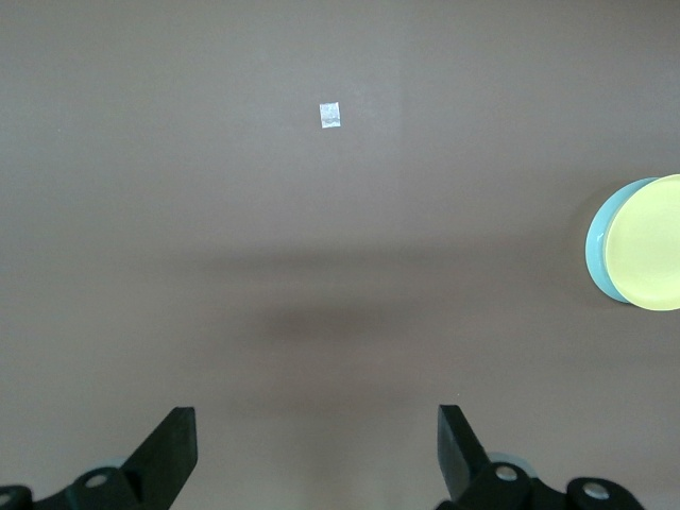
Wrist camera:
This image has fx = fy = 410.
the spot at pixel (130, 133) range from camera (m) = 0.519
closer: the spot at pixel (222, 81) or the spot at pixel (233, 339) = spot at pixel (222, 81)
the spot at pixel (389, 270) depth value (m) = 0.573
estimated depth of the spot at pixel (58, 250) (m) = 0.550
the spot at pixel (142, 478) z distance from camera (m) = 0.114
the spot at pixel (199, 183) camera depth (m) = 0.537
